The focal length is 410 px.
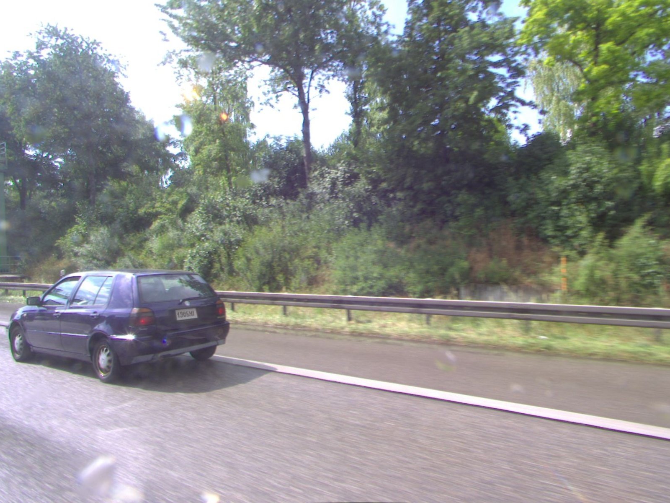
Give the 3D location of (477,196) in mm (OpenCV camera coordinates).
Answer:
(5101, -1892, 14432)

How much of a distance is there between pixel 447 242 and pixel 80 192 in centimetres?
2875

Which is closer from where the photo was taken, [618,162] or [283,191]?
[618,162]

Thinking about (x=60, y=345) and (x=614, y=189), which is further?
(x=614, y=189)

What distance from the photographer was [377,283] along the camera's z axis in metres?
11.9

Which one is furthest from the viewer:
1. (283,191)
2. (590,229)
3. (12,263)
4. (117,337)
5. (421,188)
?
(12,263)

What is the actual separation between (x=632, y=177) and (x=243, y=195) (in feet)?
58.7

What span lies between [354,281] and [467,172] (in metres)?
5.53

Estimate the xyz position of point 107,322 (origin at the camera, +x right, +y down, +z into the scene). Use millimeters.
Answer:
(-2889, 873, 5417)

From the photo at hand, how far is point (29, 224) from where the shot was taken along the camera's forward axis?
110ft

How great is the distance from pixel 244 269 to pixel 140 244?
9.66m

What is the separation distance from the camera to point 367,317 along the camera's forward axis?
11.4m

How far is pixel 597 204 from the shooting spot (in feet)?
34.6

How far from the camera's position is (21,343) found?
22.2ft

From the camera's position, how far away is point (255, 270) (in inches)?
606

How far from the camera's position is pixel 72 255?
2672 cm

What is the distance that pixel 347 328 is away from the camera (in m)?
9.04

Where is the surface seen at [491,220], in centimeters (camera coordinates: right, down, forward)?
(518, -100, 1333)

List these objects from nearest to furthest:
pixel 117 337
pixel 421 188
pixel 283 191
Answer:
pixel 117 337 → pixel 421 188 → pixel 283 191

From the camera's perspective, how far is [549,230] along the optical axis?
11308mm

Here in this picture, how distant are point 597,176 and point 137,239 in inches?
831

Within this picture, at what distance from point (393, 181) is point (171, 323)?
427 inches
